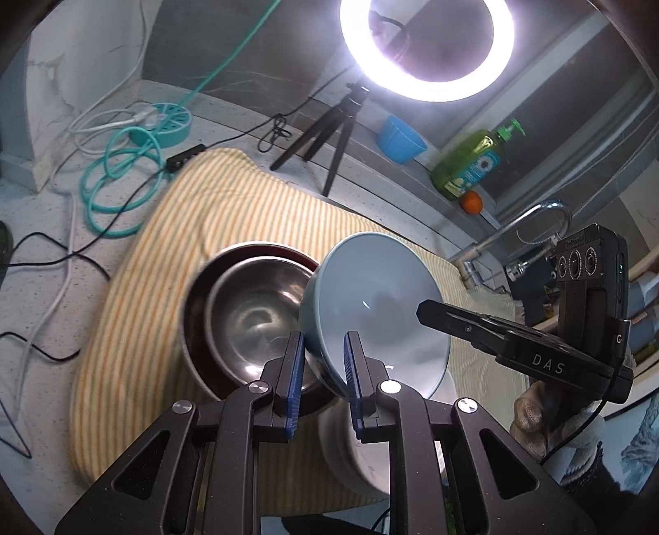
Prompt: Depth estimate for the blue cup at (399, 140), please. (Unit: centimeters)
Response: 44.9 cm.

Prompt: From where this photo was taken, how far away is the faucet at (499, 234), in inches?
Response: It's roughly 17.0 in from the lens.

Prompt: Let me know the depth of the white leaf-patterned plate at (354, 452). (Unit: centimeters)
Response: 17.9 cm, roughly.

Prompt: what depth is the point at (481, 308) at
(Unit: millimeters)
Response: Looks like 509 mm.

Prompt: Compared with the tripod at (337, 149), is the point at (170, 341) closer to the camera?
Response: yes

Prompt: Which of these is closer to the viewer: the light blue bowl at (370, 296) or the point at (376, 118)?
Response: Closer: the light blue bowl at (370, 296)

